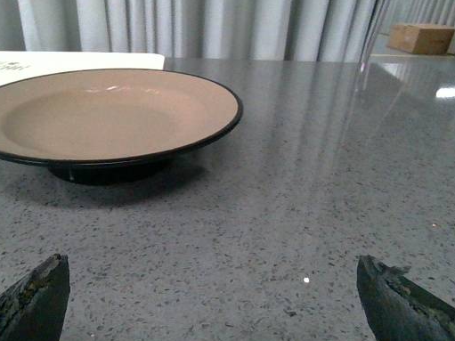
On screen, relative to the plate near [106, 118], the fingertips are lower.
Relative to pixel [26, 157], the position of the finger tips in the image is lower.
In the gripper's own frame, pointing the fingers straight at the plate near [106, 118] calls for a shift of 3 in to the left and 2 in down.
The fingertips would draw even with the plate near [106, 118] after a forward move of 10 in.
